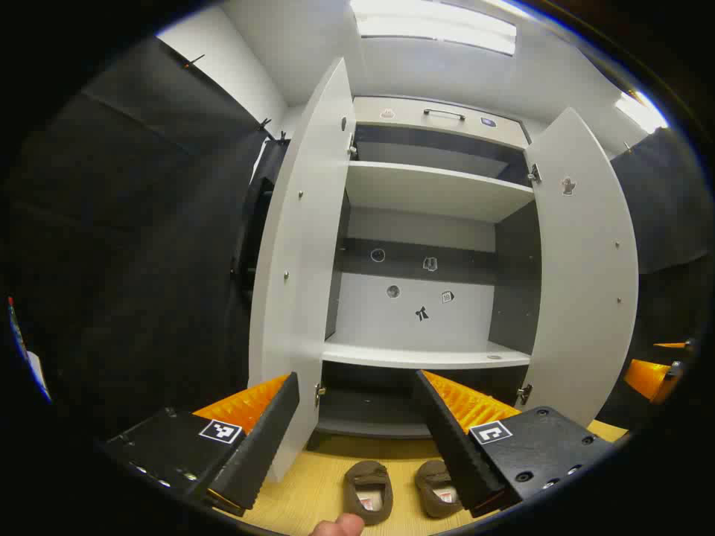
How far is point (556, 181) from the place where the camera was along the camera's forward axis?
0.35m

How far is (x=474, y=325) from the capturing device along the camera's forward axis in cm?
66.3

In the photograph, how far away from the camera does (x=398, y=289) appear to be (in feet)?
2.25

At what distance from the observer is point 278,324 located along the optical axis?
0.689 ft

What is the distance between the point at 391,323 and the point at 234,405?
2.026ft

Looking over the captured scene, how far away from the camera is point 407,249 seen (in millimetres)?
692

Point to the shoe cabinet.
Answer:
[435, 194]

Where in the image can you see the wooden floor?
[308, 483]

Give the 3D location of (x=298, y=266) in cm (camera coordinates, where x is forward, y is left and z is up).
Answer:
(25.5, 6.5, 0.1)

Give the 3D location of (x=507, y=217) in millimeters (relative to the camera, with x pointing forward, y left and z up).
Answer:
(608, -456, 179)

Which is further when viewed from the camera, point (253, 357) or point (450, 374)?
point (450, 374)

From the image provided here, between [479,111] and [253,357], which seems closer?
[253,357]

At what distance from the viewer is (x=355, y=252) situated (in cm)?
69.8

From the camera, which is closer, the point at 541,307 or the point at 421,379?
the point at 421,379

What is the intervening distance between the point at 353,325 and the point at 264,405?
595 millimetres

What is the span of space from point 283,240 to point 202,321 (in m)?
0.71

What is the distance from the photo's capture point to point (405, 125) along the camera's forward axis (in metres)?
0.50

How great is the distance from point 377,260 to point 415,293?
0.510ft

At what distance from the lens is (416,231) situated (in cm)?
69.6
